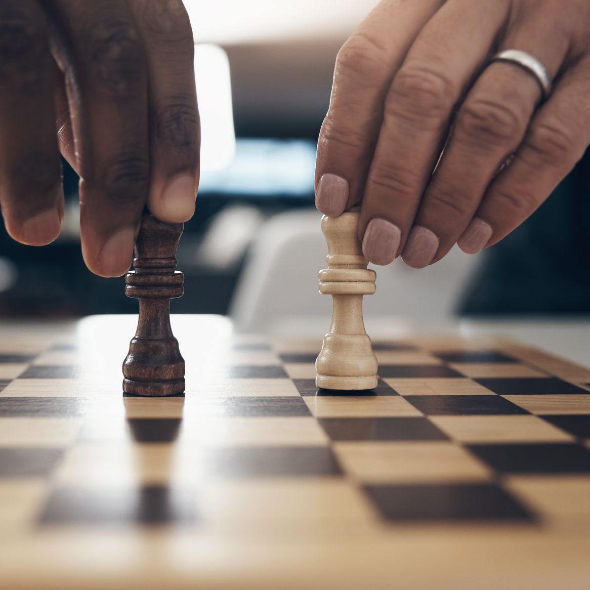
How far away from the viewer does the silver ring near (528, 67) sit? Answer: approx. 0.329 metres
The white chess piece near (347, 308) — depth? Answer: approx. 0.364 metres
How long is the white chess piece near (347, 308) from one end to the other? Answer: approx. 0.064 metres
Which measures more along its longest side: the black chess piece near (155, 310) or the silver ring near (528, 67)? Answer: the black chess piece
